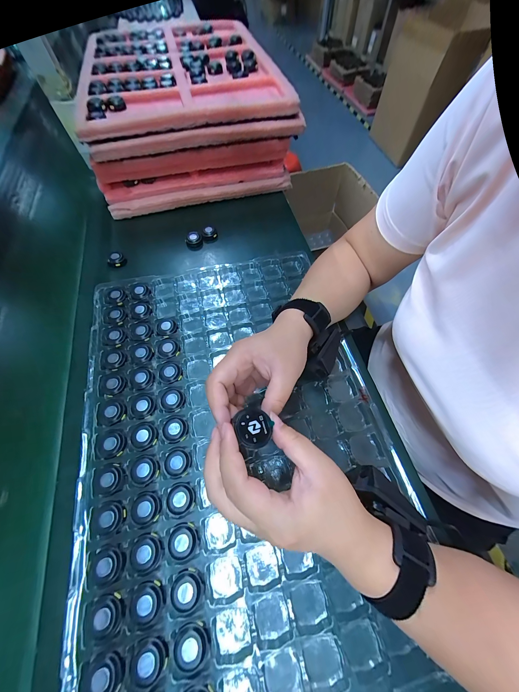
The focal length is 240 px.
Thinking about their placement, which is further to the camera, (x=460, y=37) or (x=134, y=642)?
(x=460, y=37)

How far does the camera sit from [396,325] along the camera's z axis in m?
0.307

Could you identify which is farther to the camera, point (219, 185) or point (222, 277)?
point (219, 185)

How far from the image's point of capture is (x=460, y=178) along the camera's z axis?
0.195 m

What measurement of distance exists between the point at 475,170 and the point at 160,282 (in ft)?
1.305

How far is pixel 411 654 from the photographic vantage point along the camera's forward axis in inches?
8.50

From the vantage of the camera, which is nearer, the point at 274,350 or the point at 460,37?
the point at 274,350

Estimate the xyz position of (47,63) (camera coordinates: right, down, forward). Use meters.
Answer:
(-0.398, -0.531, 0.455)

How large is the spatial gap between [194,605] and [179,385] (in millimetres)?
214

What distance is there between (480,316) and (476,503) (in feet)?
0.962

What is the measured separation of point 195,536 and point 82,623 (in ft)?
0.363

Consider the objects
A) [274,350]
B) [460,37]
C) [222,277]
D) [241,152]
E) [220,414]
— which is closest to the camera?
[220,414]

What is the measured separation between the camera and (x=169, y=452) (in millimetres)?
280

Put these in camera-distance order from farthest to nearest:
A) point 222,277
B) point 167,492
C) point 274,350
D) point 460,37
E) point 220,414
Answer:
point 460,37
point 222,277
point 167,492
point 274,350
point 220,414

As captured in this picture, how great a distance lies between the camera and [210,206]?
0.515 m

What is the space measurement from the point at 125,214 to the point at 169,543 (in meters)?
0.550

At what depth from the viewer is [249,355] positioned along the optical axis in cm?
21.4

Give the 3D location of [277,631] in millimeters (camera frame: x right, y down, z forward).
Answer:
(16, 260, 220)

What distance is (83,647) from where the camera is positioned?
0.208m

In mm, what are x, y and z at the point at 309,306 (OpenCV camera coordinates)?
(58, -45, 280)

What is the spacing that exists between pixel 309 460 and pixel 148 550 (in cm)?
19.7

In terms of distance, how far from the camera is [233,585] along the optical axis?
243 mm

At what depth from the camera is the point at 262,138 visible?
44.7 cm
